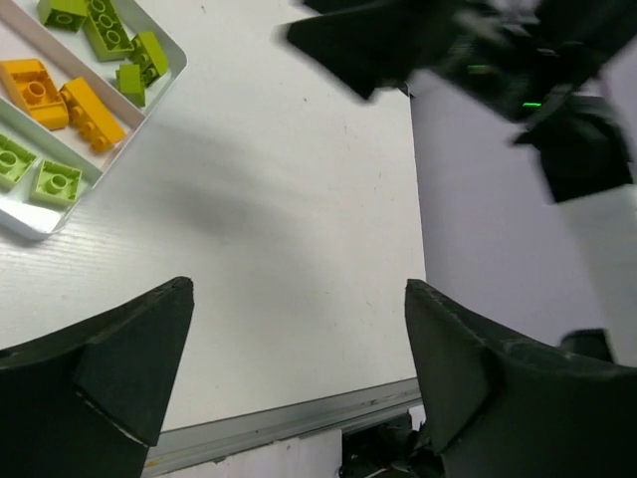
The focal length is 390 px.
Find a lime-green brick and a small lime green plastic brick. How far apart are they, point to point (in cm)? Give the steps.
Lime-green brick: pixel (63, 19), depth ≈ 37.4 cm
Small lime green plastic brick: pixel (56, 184), depth ≈ 35.3 cm
Gap across the image ≈ 16.4 cm
Depth gap = 37.4 - 35.3 = 2.1 cm
Total distance = √(gap across the image² + depth gap²) = √(16.4² + 2.1²) = 16.5 cm
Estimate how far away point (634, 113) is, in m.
0.724
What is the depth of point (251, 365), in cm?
49.5
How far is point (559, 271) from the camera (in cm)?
76.6
